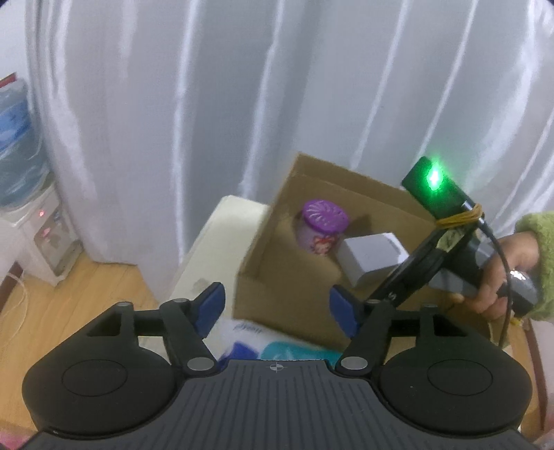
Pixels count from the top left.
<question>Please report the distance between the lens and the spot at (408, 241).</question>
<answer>38.2 centimetres</answer>
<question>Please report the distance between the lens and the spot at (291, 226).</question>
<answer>39.7 centimetres</answer>
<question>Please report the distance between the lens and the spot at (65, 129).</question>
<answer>46.5 centimetres</answer>
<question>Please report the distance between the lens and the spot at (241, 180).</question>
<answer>57.6 centimetres</answer>
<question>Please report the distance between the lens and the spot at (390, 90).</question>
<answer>37.2 centimetres</answer>
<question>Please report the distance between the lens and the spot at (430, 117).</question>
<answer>41.2 centimetres</answer>
